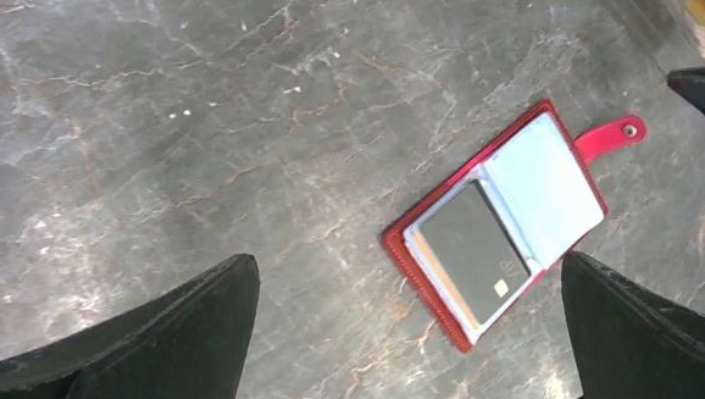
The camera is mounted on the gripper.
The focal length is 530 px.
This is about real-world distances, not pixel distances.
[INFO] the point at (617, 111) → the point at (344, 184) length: 229 mm
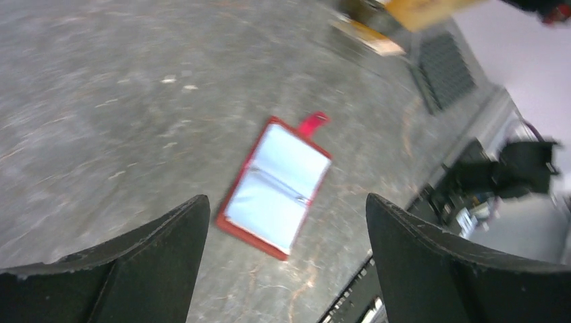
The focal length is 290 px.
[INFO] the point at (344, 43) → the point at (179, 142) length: 307 mm
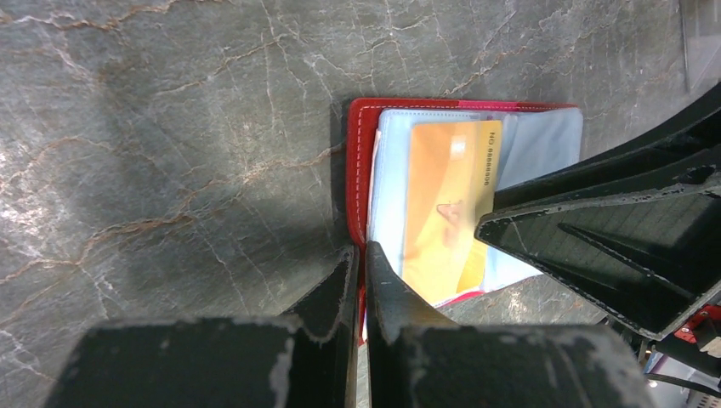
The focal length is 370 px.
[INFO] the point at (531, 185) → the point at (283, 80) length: 119 mm
